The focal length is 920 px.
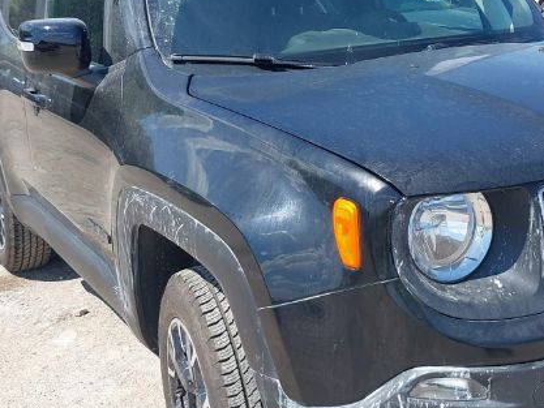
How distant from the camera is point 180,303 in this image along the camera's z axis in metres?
2.67

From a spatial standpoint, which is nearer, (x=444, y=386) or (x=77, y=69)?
(x=444, y=386)

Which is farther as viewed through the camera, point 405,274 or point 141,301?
point 141,301

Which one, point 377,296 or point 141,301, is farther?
point 141,301

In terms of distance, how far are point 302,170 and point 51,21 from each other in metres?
1.44

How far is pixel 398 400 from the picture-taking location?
6.80ft

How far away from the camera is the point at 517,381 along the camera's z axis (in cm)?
206

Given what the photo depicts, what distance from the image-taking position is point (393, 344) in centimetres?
206

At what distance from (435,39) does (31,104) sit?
184 centimetres

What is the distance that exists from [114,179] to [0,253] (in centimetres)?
251

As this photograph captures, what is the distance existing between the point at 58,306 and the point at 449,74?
9.29 feet

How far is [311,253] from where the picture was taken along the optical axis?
215 centimetres

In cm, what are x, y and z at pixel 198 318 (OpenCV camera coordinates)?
(-20, 32, 257)

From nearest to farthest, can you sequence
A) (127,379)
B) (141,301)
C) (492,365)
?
(492,365), (141,301), (127,379)

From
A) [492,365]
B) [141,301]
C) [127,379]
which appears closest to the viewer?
[492,365]

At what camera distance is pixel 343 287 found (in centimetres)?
209

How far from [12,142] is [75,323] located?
94cm

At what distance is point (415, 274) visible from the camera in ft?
6.85

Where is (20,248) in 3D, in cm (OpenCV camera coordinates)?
(-138, 24, 518)

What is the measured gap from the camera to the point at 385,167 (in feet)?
6.95

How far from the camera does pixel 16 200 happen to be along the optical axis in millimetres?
4685

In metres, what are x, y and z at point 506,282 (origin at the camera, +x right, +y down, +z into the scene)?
(0.56, 0.19, 2.15)

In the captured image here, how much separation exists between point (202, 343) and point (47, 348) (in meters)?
2.04
